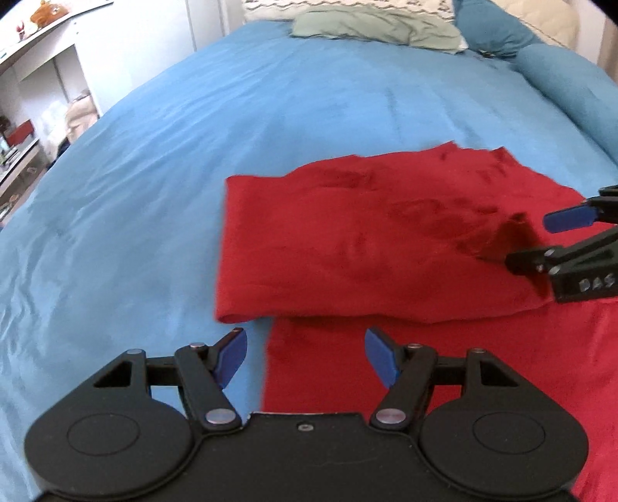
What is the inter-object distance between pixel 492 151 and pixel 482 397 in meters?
0.379

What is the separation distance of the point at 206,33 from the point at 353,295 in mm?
1481

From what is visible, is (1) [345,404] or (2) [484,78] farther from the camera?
(2) [484,78]

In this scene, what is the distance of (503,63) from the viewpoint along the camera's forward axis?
714mm

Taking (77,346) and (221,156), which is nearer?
(77,346)

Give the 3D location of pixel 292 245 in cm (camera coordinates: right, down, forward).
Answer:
(-1.1, -1.8, 21.7)

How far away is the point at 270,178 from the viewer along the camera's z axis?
0.890ft

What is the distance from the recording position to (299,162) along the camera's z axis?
29.8 centimetres

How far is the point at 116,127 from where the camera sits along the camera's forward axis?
1.223 feet

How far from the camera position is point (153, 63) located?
709mm

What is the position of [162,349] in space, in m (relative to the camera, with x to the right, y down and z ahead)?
(-0.102, 0.057, 0.179)

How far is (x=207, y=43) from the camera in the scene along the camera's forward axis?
1010 millimetres

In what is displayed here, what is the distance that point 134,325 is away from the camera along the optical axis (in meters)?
0.190

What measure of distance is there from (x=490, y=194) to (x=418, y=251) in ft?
0.454

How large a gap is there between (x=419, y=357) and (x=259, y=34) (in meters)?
1.165

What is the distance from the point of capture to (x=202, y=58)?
0.604 meters

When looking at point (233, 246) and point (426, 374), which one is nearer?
point (426, 374)
